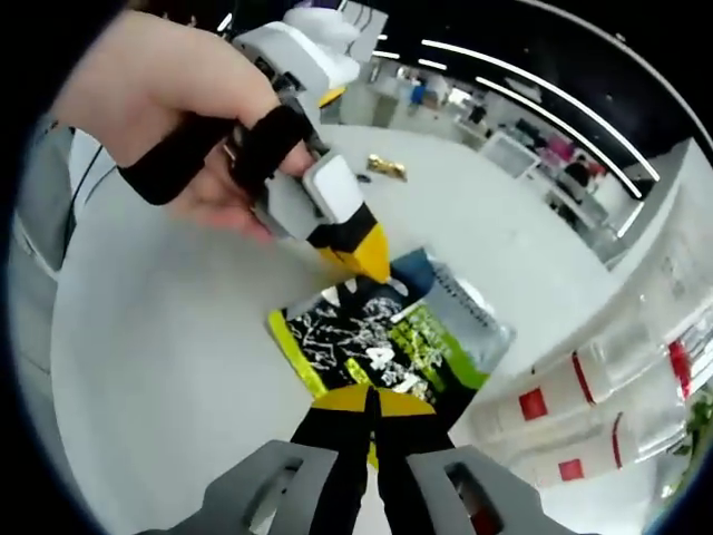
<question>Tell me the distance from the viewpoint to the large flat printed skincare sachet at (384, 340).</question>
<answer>around 0.140 m</answer>
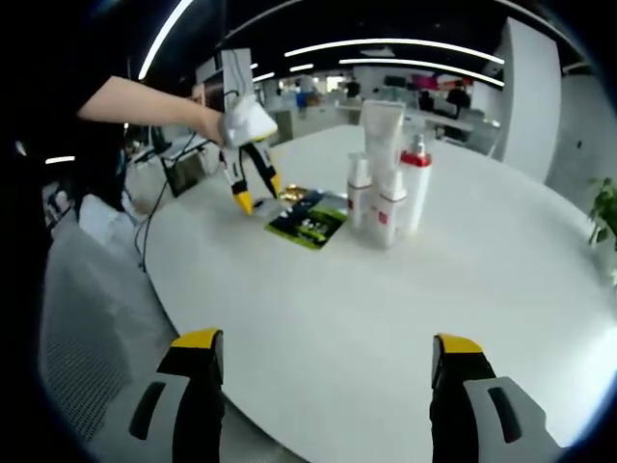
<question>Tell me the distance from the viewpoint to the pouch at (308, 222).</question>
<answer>around 0.337 m</answer>
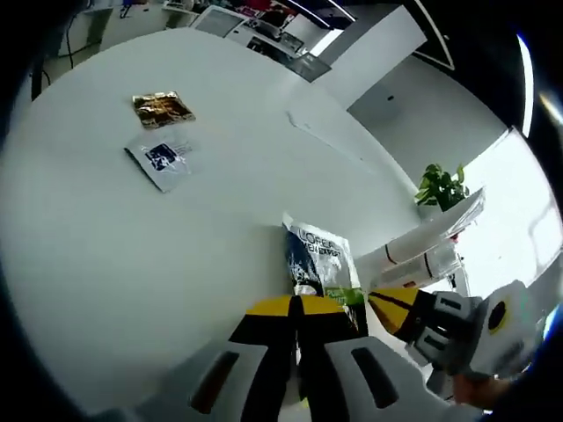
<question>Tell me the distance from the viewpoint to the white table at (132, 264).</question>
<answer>around 0.081 m</answer>
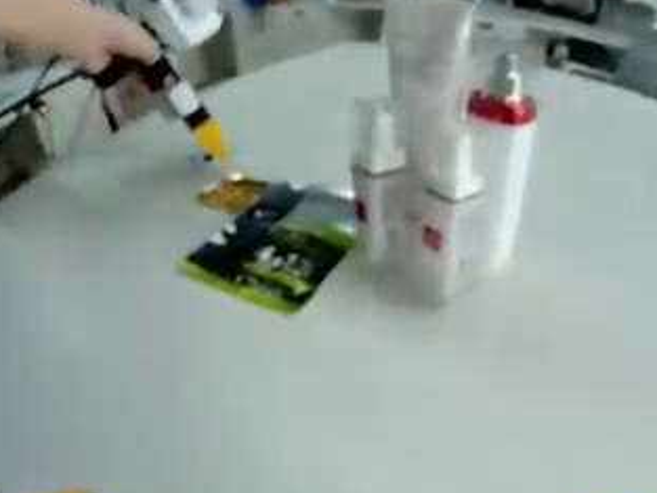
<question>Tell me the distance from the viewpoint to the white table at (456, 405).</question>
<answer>around 0.218 m</answer>
